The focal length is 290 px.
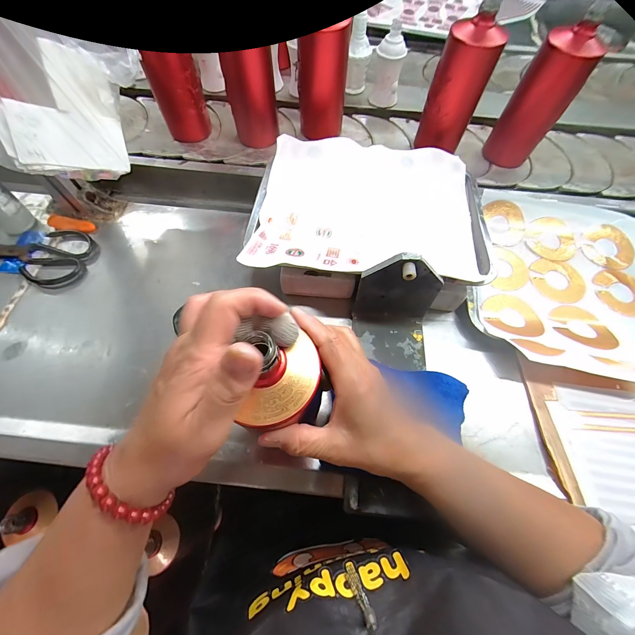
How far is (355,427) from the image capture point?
211 mm

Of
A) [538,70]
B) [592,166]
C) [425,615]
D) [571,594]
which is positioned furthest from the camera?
[592,166]

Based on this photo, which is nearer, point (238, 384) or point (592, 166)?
point (238, 384)

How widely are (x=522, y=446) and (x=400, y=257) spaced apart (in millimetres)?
271

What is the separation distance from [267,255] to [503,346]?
0.339 m

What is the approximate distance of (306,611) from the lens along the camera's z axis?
193 millimetres

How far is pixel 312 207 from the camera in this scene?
0.477 metres

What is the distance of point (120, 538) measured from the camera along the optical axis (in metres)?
0.167

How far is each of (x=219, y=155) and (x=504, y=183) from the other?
0.535 meters

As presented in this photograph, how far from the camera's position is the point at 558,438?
0.354 meters

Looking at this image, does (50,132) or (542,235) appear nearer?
(50,132)

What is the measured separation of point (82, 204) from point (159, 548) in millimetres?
564

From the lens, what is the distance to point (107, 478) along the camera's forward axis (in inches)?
6.69

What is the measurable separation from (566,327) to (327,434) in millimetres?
421

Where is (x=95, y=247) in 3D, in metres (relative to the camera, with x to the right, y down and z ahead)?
(-0.369, -0.117, 0.488)

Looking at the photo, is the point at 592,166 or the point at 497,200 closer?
the point at 497,200

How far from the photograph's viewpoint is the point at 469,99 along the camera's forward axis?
0.474 meters

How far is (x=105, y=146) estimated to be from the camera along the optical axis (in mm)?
429

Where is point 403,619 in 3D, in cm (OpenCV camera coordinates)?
(5.5, 19.3, 18.8)

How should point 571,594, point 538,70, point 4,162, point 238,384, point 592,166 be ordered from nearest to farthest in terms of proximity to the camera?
1. point 238,384
2. point 571,594
3. point 4,162
4. point 538,70
5. point 592,166

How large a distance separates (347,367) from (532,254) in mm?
453

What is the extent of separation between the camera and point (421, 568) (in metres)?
0.210

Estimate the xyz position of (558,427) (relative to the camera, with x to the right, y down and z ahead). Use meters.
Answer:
(0.296, 0.135, 0.360)
